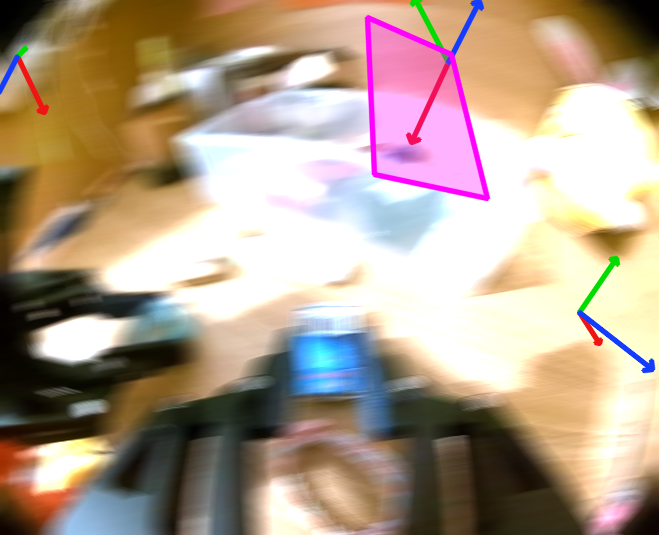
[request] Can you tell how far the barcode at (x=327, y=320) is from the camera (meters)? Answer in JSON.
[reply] {"result_m": 0.129}
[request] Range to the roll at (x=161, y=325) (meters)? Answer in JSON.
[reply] {"result_m": 0.148}
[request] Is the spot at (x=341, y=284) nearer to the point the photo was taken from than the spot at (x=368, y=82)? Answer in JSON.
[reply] {"result": true}
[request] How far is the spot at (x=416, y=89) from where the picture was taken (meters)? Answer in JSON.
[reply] {"result_m": 0.281}
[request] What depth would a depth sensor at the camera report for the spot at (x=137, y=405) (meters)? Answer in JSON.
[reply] {"result_m": 0.110}
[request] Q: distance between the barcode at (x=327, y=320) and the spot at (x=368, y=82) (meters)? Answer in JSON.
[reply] {"result_m": 0.365}
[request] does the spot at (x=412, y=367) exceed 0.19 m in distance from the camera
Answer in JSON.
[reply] {"result": false}
